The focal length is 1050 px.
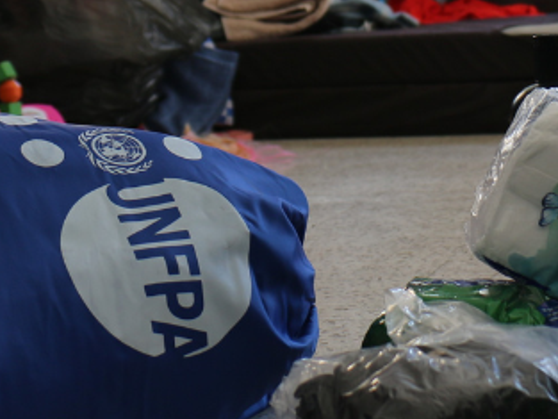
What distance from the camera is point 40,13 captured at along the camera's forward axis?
2.43 meters

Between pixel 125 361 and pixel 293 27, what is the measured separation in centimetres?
229

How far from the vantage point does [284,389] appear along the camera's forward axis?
69 centimetres

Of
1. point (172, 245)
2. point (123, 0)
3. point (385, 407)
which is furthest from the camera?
point (123, 0)

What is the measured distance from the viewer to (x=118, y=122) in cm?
249

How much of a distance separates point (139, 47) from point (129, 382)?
1.89 metres

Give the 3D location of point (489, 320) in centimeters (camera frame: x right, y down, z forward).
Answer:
(15, 8, 75)

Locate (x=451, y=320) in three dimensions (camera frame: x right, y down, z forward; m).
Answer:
(0.12, 0.08, 0.75)

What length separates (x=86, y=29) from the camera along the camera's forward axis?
2437 millimetres

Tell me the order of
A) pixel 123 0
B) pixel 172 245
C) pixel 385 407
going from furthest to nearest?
pixel 123 0 > pixel 172 245 > pixel 385 407

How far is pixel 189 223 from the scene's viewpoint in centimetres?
70

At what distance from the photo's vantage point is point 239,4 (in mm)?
2855

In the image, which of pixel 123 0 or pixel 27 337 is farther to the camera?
pixel 123 0

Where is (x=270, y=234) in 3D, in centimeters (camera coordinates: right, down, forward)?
(-1, 2, 74)

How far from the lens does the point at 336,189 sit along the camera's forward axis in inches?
75.1

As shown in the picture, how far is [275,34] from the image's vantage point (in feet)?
9.44

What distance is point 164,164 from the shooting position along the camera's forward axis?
727mm

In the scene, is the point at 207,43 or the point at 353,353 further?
the point at 207,43

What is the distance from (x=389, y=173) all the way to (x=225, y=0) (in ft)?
3.27

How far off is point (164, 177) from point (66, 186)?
0.23 feet

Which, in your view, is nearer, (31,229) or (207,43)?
(31,229)

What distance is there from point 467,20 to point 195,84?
2.68 ft

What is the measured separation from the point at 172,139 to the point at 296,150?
1.84 m
